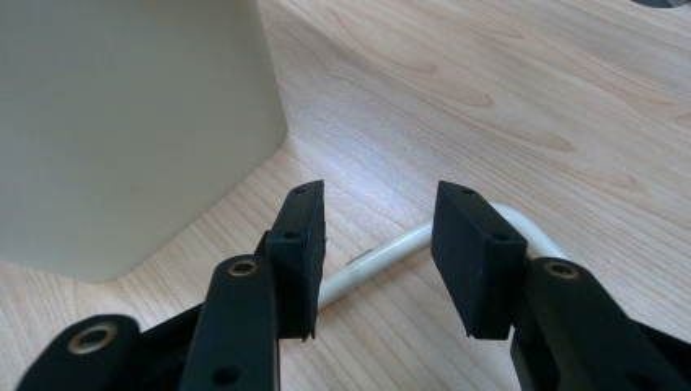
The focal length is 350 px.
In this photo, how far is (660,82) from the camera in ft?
0.69

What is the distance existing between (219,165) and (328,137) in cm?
6.4

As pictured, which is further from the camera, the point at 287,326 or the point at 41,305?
the point at 41,305

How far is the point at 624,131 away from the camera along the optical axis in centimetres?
19.5

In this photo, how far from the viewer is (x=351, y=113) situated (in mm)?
214

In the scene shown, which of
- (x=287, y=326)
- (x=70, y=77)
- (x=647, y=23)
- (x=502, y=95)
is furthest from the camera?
(x=647, y=23)

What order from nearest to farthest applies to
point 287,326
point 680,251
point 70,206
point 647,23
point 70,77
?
point 287,326
point 70,77
point 70,206
point 680,251
point 647,23

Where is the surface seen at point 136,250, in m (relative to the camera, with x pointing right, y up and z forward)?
(-0.100, -0.026, 0.169)

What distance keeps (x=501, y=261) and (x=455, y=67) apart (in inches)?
7.24

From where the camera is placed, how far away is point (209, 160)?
6.67 inches

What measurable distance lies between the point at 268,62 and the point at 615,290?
188 mm

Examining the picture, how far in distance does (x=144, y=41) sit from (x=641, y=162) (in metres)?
0.23

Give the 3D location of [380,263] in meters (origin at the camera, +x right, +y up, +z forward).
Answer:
(0.016, -0.030, 0.158)

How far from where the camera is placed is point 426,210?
7.12 inches

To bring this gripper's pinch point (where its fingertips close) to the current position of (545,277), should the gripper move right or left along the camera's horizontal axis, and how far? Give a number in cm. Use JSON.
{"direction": "right", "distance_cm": 3.0}

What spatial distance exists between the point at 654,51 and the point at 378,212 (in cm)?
20.7

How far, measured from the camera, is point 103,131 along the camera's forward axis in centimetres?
12.4

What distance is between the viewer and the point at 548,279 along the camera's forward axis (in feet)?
0.22

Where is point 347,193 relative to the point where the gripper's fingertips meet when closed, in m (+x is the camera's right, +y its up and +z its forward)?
(-0.007, 0.010, 0.076)

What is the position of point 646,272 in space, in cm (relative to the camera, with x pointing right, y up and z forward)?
(13.6, -3.5, 15.8)

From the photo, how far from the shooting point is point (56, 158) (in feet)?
0.39

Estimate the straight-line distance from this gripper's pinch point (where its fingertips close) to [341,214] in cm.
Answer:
7.2

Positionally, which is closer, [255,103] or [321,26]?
[255,103]

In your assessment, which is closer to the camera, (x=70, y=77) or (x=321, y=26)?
(x=70, y=77)

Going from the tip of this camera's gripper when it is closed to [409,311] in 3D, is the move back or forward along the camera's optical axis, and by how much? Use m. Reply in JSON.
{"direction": "forward", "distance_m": 0.045}

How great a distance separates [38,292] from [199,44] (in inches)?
5.90

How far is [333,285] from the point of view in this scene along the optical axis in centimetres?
15.4
